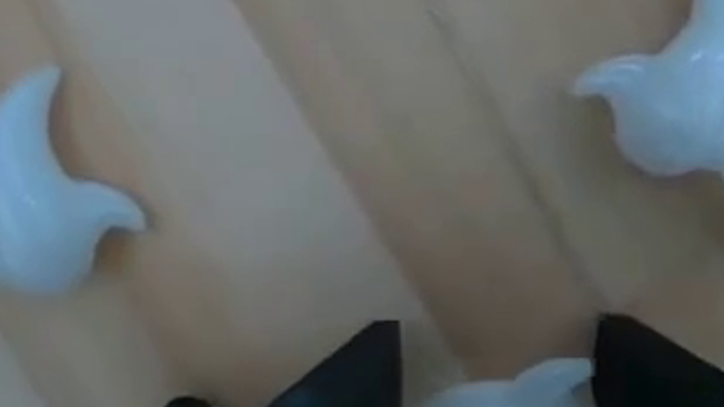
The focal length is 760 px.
**Question:** Depth estimate for the spot at [622, 99], please. Report lengths in inches.
**Answer:** 4.1

**Question:** Depth estimate for the spot at [3, 373], please. Report lengths in inches.
**Answer:** 5.0

**Question:** Depth estimate for the spot at [575, 237], please. Report lengths in inches.
**Answer:** 4.4

**Question:** Depth estimate for the spot at [50, 221], please. Report lengths in inches.
**Answer:** 4.7

